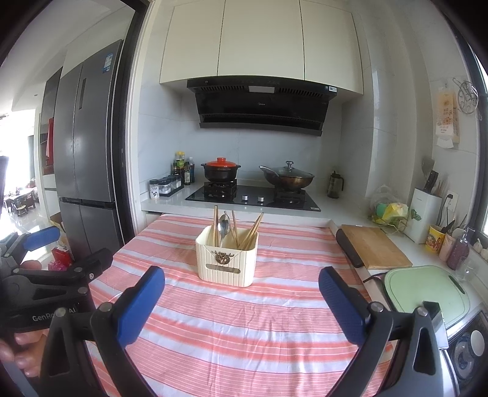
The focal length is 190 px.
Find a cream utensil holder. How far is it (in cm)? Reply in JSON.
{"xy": [231, 266], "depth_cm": 48.1}
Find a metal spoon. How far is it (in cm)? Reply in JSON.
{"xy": [224, 221], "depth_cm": 56.7}
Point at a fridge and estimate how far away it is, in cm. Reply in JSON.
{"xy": [84, 167], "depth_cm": 88.8}
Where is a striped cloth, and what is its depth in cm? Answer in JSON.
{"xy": [268, 338], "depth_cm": 34.0}
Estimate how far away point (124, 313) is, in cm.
6.7
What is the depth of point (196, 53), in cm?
82.1
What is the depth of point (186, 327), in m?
0.355
